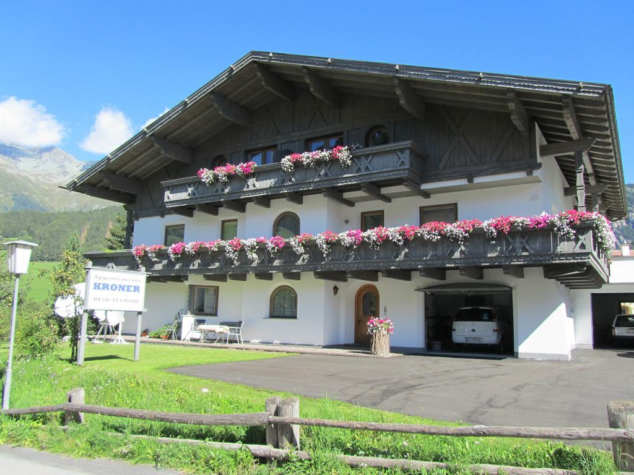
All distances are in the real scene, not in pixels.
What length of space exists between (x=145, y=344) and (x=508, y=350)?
47.0 ft

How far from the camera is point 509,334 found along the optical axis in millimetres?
21375

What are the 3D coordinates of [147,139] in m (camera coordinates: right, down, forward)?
(-7.74, -4.48, 23.84)

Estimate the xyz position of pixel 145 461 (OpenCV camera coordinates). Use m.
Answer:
(-2.08, 2.72, 6.33)

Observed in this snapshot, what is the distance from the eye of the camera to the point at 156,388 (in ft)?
30.7

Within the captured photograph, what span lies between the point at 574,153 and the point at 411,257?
6.23 meters

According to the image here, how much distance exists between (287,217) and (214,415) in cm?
1607

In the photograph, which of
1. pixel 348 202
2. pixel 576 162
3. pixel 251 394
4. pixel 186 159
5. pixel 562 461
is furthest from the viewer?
pixel 186 159

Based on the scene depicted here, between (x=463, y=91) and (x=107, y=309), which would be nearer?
(x=107, y=309)

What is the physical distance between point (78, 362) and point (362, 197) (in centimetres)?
1181

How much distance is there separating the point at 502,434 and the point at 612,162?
57.8 feet

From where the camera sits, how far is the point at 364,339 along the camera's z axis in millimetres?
21250

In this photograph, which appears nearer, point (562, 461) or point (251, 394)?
point (562, 461)

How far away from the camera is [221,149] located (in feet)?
80.2

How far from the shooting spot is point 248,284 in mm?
22547

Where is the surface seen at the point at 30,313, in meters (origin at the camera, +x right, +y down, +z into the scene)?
(-7.00, 1.87, 12.77)

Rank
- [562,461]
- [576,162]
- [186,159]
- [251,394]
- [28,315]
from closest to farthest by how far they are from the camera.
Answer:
[562,461], [251,394], [28,315], [576,162], [186,159]

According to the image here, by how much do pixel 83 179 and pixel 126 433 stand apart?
827 inches

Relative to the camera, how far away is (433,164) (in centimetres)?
1872

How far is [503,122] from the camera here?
17.5 m

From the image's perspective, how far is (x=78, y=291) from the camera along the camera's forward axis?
13758mm

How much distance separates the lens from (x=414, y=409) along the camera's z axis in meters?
8.13

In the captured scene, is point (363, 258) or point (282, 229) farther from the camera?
point (282, 229)
